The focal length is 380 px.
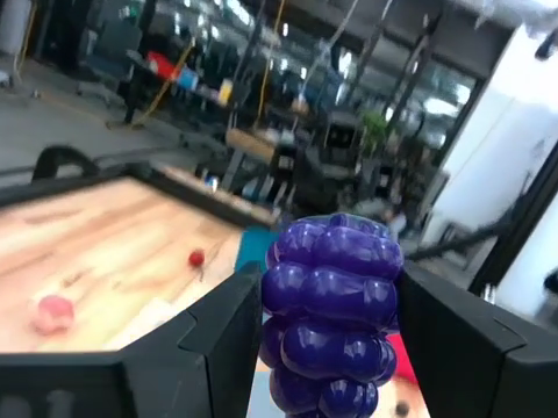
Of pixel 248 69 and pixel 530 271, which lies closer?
pixel 530 271

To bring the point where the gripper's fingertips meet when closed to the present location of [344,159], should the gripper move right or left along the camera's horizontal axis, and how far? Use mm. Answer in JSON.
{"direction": "right", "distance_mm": 86}

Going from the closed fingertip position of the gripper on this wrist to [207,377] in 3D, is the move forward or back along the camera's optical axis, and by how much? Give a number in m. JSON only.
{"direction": "back", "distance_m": 0.050}

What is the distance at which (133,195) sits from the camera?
0.685 meters

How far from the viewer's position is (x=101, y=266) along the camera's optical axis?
17.86 inches

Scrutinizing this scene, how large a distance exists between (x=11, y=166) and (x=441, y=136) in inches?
163.40

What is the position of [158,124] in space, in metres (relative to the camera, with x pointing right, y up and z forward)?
(-1.429, 1.002, 4.533)

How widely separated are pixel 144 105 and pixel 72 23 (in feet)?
4.587

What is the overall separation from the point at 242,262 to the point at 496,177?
436.7 centimetres

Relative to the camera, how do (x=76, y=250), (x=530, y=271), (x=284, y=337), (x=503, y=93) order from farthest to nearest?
(x=503, y=93)
(x=530, y=271)
(x=76, y=250)
(x=284, y=337)

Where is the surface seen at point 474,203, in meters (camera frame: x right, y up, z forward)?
(2.248, 0.060, 4.227)

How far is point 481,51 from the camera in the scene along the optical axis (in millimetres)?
4075

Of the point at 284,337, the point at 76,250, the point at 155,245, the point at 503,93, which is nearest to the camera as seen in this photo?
the point at 284,337

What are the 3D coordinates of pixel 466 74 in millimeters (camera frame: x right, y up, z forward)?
(2115, 1513, 4156)

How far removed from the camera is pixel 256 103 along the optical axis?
12.428 feet

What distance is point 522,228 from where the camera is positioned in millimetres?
678

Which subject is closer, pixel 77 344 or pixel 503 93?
pixel 77 344

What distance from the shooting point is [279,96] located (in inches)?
159.06

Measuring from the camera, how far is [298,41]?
4.280m

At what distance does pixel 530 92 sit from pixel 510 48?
51.8 centimetres

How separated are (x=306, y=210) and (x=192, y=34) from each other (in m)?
4.305

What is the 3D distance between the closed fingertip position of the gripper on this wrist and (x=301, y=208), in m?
0.624

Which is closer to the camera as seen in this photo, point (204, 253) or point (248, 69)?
point (204, 253)

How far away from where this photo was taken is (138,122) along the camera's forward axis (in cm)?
452.8

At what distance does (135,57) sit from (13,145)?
2.112 metres

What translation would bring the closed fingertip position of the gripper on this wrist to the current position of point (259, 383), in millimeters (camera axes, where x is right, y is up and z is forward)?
(-33, -156, 269)

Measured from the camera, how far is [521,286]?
3.697 meters
